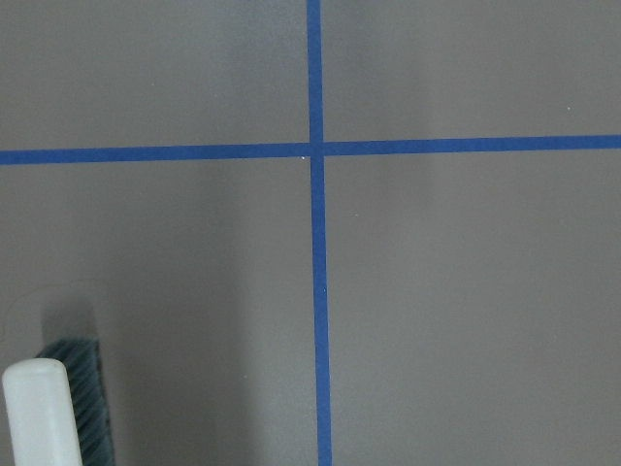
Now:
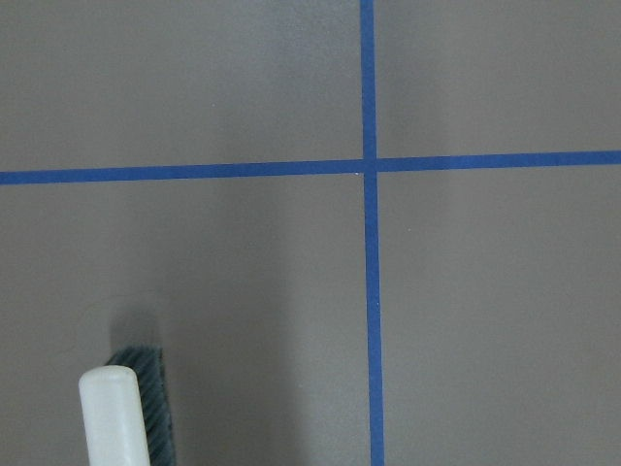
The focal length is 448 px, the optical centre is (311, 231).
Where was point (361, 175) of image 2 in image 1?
[307, 158]
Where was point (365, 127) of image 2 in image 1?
[311, 110]
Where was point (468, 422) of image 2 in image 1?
[415, 410]
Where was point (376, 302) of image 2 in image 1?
[323, 289]
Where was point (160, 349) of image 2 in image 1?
[96, 341]
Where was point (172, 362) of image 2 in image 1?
[109, 354]
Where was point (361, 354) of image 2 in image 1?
[308, 343]
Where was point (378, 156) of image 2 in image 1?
[325, 140]
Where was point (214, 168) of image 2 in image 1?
[154, 150]
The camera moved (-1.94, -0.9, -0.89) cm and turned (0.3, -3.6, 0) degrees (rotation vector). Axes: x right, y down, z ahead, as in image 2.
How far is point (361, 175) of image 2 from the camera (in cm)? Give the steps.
In image 1: (307, 158)
Lens distortion: small
Without the rotation = (307, 158) rotated by (-0.3, 3.6, 0) degrees = (335, 160)
Parallax in x = 335 − 361 = -26 px
Pixels from centre = 335 − 311 = 24 px
Depth = (focal length × move right − pixels from centre × move ahead) ÷ parallax = (448 × (-1.94) − 24 × (-0.89)) ÷ (-26) = (-869.12 − (-21.36)) ÷ (-26) = -847.76 ÷ (-26) = 32.6 cm
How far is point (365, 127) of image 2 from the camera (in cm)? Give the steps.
In image 1: (311, 110)
Lens distortion: small
Without the rotation = (311, 110) rotated by (-0.3, 3.6, 0) degrees = (339, 112)
Parallax in x = 339 − 365 = -26 px
Pixels from centre = 339 − 311 = 28 px
Depth = (focal length × move right − pixels from centre × move ahead) ÷ parallax = (448 × (-1.94) − 28 × (-0.89)) ÷ (-26) = (-869.12 − (-24.92)) ÷ (-26) = -844.2 ÷ (-26) = 32.5 cm
